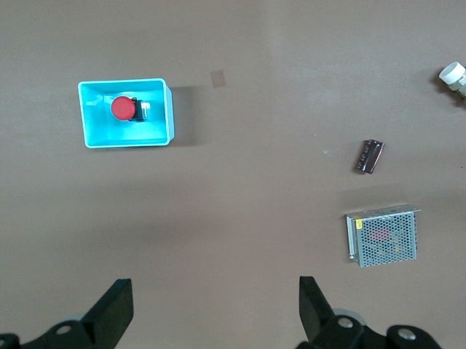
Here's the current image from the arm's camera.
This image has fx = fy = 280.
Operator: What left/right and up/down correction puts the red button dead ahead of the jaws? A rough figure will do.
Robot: Roughly 17 cm to the left and 15 cm up.
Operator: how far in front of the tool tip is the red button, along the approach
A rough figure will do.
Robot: Estimated 31 cm.
